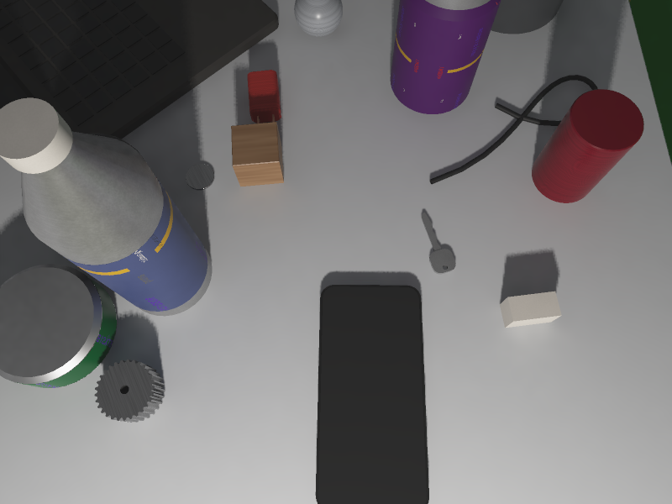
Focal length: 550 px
The image puts the key at pixel (438,254) at a depth of 42.5 cm.
Along the camera's viewing axis, the block at pixel (257,154) is 42.0 cm out.
The can at pixel (54,326) sits 37.8 cm from the camera.
Taking the spot at pixel (73,185) as the reference, the spot at pixel (220,207) is farther away by 18.9 cm.
